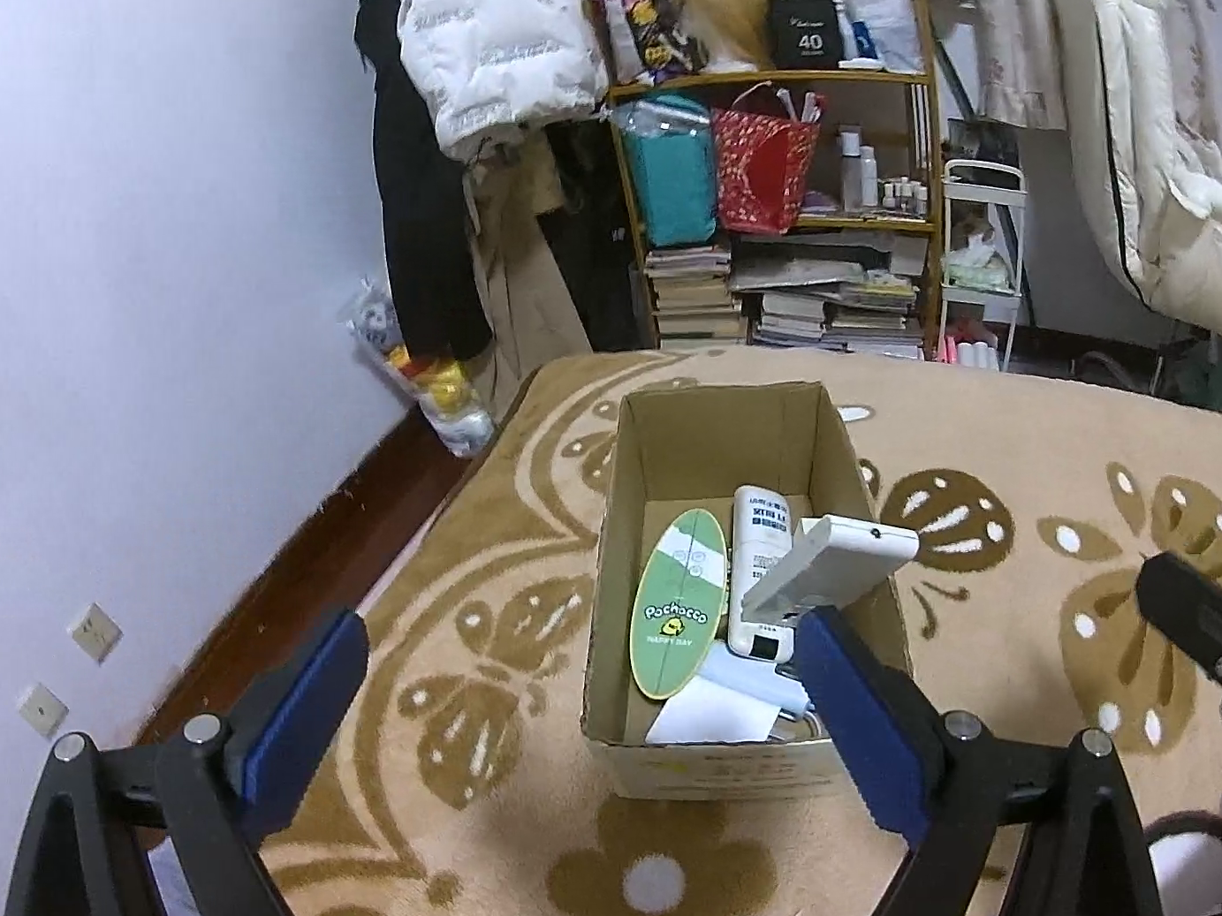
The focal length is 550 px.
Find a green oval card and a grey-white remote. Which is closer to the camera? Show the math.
Green oval card: at (679, 602), depth ≈ 32.5 cm
Grey-white remote: at (833, 567), depth ≈ 22.6 cm
Depths: 22.6 < 32.5
Answer: grey-white remote
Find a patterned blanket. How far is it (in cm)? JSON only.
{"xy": [679, 881], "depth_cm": 22.0}
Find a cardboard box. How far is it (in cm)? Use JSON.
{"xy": [709, 430], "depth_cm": 38.6}
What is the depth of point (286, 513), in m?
1.075
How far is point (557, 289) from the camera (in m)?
1.163
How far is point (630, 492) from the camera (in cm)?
36.2
